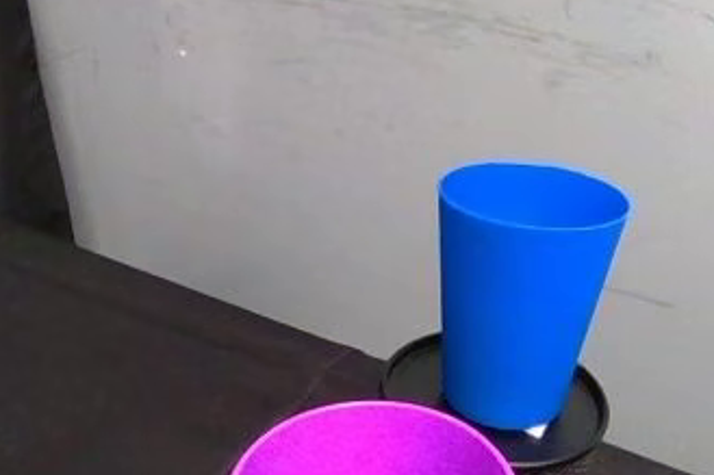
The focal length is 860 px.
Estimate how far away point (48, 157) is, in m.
0.995
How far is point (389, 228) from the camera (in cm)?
82.1
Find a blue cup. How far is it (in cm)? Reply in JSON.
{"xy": [528, 230], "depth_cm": 26.2}
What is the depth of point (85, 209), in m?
1.084
